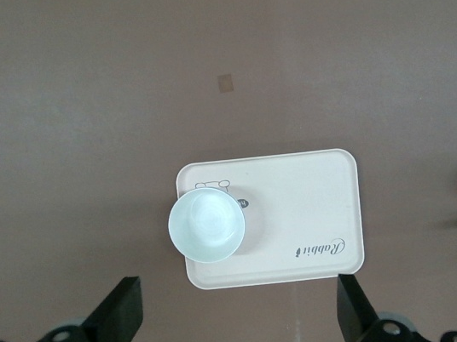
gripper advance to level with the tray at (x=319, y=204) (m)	0.40
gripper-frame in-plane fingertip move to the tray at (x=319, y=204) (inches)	right by 4 and down by 2
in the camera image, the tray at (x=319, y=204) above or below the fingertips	above
